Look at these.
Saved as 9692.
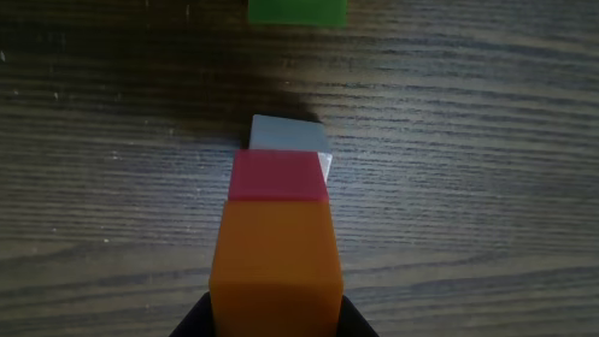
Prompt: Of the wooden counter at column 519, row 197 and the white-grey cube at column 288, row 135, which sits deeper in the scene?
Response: It's the wooden counter.

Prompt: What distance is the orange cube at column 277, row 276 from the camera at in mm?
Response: 77 mm or so.

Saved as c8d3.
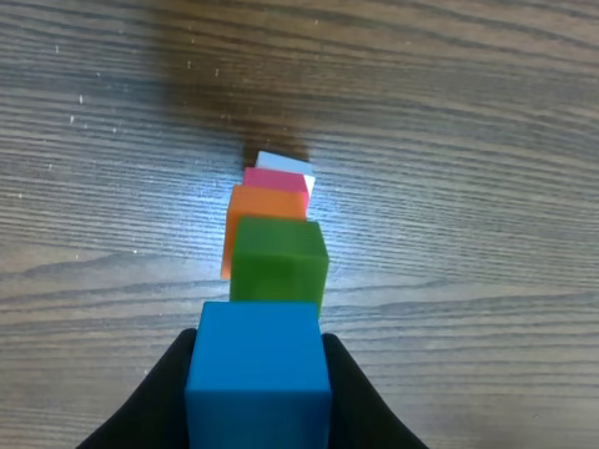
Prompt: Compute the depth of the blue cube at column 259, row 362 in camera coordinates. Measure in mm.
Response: Looks like 74 mm.

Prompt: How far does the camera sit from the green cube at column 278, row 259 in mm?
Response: Estimated at 110 mm.

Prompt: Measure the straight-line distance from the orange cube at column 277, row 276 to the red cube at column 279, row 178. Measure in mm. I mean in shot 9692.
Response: It's about 32 mm.

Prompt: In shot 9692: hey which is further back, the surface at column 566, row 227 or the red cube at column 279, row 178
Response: It would be the surface at column 566, row 227.

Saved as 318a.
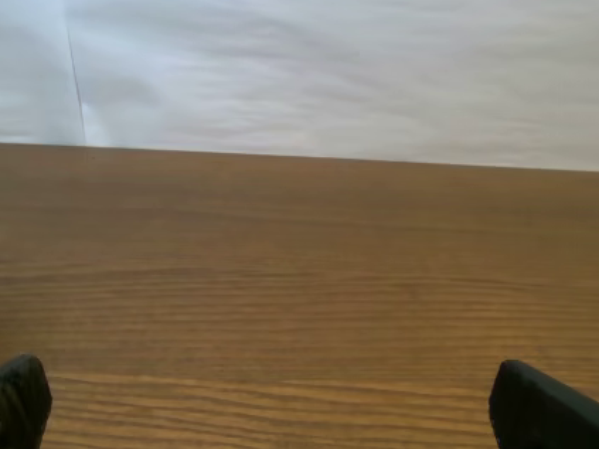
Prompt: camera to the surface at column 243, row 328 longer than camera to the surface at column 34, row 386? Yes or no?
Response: Yes

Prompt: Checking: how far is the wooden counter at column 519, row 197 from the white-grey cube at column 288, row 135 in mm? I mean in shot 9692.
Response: 103 mm

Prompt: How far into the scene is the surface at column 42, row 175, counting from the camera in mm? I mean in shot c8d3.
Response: It's 193 mm away.

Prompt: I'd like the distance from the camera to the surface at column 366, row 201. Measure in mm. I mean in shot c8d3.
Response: Approximately 213 mm.

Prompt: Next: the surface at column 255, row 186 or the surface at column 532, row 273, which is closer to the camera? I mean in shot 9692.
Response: Closer: the surface at column 255, row 186

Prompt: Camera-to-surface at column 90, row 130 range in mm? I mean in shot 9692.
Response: It's roughly 138 mm from the lens.

